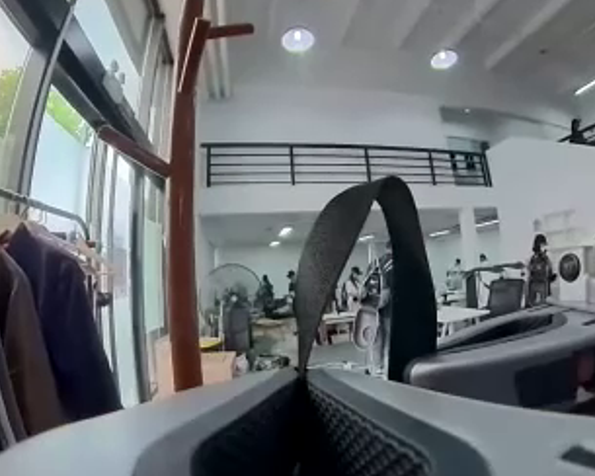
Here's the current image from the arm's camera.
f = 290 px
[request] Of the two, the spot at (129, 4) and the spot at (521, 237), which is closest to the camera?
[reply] The spot at (129, 4) is in front.
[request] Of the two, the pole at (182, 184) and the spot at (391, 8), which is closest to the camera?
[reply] The pole at (182, 184) is in front.
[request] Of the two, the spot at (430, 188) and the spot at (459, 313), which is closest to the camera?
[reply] The spot at (459, 313) is in front.
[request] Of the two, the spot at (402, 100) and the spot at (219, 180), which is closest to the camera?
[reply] The spot at (219, 180) is in front.
